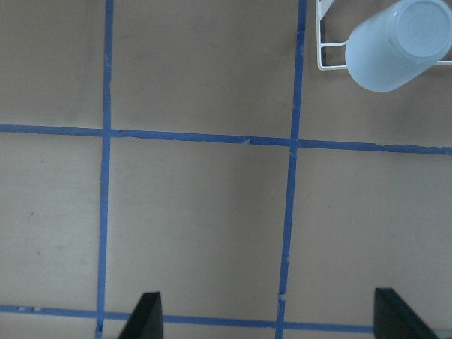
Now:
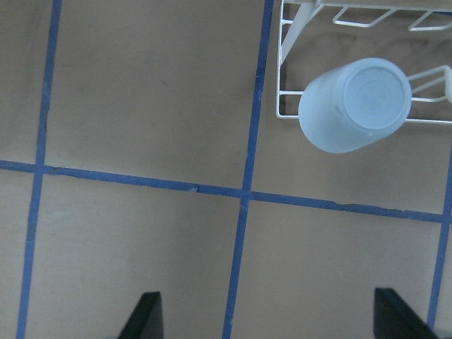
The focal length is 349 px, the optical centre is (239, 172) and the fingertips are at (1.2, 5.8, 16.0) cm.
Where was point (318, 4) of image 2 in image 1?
out of view
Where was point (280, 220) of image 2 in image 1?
[327, 164]
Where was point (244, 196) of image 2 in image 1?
[293, 145]
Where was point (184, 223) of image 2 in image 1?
[240, 172]
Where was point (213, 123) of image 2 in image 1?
[260, 79]
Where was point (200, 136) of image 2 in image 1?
[249, 92]
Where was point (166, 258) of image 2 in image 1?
[225, 205]
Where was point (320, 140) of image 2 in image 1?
[369, 78]
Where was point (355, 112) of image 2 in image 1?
[406, 43]
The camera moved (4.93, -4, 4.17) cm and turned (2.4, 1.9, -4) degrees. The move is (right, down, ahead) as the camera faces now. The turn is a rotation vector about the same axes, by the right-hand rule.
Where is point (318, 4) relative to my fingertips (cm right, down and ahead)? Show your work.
Same point in image 1: out of view, so can't triangulate
Depth ≈ 22.7 cm
Right of the camera = (x − centre x) × depth ÷ focal length = (318 − 239) × 22.7 ÷ 349 = 5.1 cm
Down from the camera = (y − centre y) × depth ÷ focal length = (4 − 172) × 22.7 ÷ 349 = -10.9 cm
Offset = (right, down, depth) − fingertips = (5.1, -10.9, 22.7) − (1.2, 5.8, 16.0) = (3.9, -16.7, 6.7) cm
Would closing now pinch that exact spot? no
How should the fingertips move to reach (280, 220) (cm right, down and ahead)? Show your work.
Same point in image 1: (327, 164)
Lens distortion: small
With the camera's turn undone = (327, 164) rotated by (-2.4, -1.9, 4) degrees = (315, 184)
Shift in y = 184 − 220 = -36 px
Pixels from centre = 184 − 172 = 12 px
Depth = (focal length × move down − pixels from centre × move ahead) ÷ shift = (349 × (-4) − 12 × 4.17) ÷ (-36) = (-1396 − 50.04) ÷ (-36) = -1446.04 ÷ (-36) = 40.2 cm
Right of the camera = (x − centre x) × depth ÷ focal length = (280 − 239) × 40.2 ÷ 349 = 4.7 cm
Down from the camera = (y − centre y) × depth ÷ focal length = (220 − 172) × 40.2 ÷ 349 = 5.5 cm
Offset = (right, down, depth) − fingertips = (4.7, 5.5, 40.2) − (1.2, 5.8, 16.0) = (3.5, -0.3, 24.2) cm
Would closing now pinch that exact spot? no
